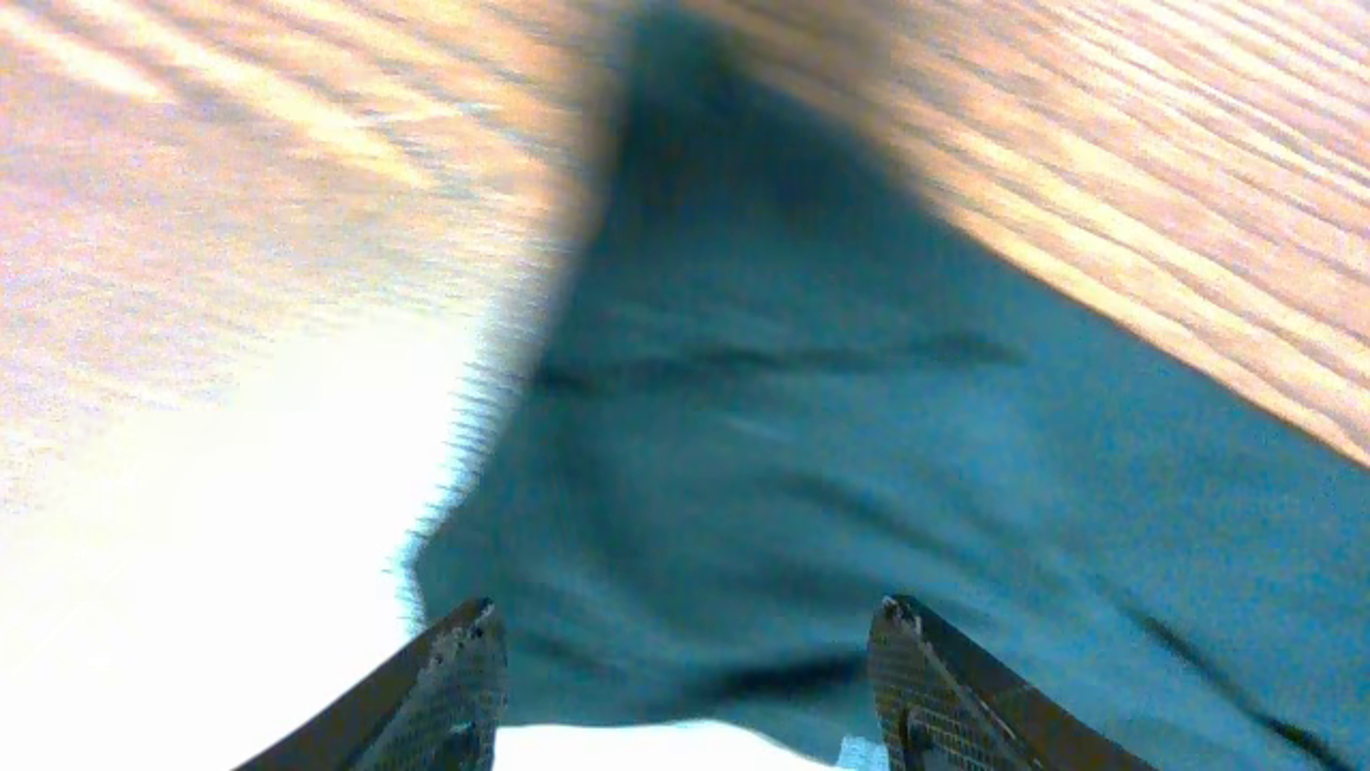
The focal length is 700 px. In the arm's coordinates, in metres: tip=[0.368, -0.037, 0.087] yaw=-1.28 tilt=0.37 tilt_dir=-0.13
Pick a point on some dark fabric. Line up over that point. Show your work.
Dark fabric: at (835, 420)
Going straight down, the gripper lands at: (629, 466)
Gap right in the image ≈ 0.059 m
Gap up in the image ≈ 0.012 m
Image right, in the arm's axes = (cos(yaw), sin(yaw)) = (cos(-1.28), sin(-1.28)) = (0.287, -0.958)
Image up, in the arm's axes = (-sin(yaw), cos(yaw)) = (0.958, 0.287)
Move = gap right · image right + gap up · image up = 0.059 · (0.287, -0.958) + 0.012 · (0.958, 0.287) = (0.028, -0.053) m
New position = tip + move = (0.368, -0.037) + (0.028, -0.053) = (0.396, -0.090) m
Length of the move = √(0.028² + (-0.053)²) = 0.060 m
Lined up to begin with (within 0.02 m)? 0.060 ≥ 0.02, so no
